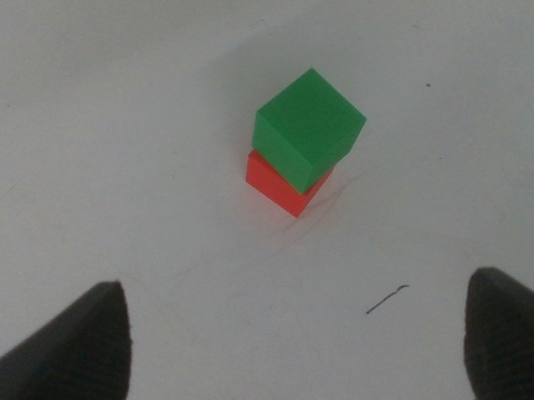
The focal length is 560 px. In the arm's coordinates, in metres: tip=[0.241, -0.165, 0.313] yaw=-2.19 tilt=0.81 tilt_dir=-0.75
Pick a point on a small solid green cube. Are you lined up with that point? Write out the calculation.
Small solid green cube: at (309, 129)
Going straight down, the gripper lands: below the image
Gap right in the image ≈ 0.036 m
Gap up in the image ≈ 0.148 m
Image right, in the arm's axes = (cos(yaw), sin(yaw)) = (cos(-2.19), sin(-2.19)) = (-0.580, -0.814)
Image up, in the arm's axes = (-sin(yaw), cos(yaw)) = (0.814, -0.580)
Move = gap right × image right + gap up × image up = 0.036 × (-0.580, -0.814) + 0.148 × (0.814, -0.580) = (0.100, -0.115) m
New position = tip + move = (0.241, -0.165) + (0.100, -0.115) = (0.341, -0.280) m
Length of the move = √(0.100² + (-0.115)²) = 0.152 m
Lined up (within 0.02 m)? 0.152 ≥ 0.02, so no
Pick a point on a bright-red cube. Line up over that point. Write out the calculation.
Bright-red cube: at (275, 186)
Going straight down, the gripper lands: below the image
Gap right in the image ≈ 0.022 m
Gap up in the image ≈ 0.143 m
Image right, in the arm's axes = (cos(yaw), sin(yaw)) = (cos(-2.19), sin(-2.19)) = (-0.580, -0.814)
Image up, in the arm's axes = (-sin(yaw), cos(yaw)) = (0.814, -0.580)
Move = gap right × image right + gap up × image up = 0.022 × (-0.580, -0.814) + 0.143 × (0.814, -0.580) = (0.104, -0.101) m
New position = tip + move = (0.241, -0.165) + (0.104, -0.101) = (0.345, -0.266) m
Length of the move = √(0.104² + (-0.101)²) = 0.145 m
Lined up already (within 0.02 m)? 0.145 ≥ 0.02, so no
